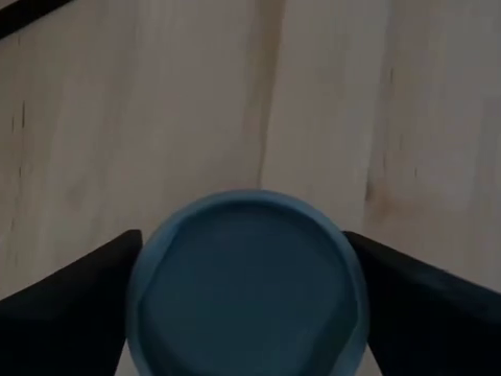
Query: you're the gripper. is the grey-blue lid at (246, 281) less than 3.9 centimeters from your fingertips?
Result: yes
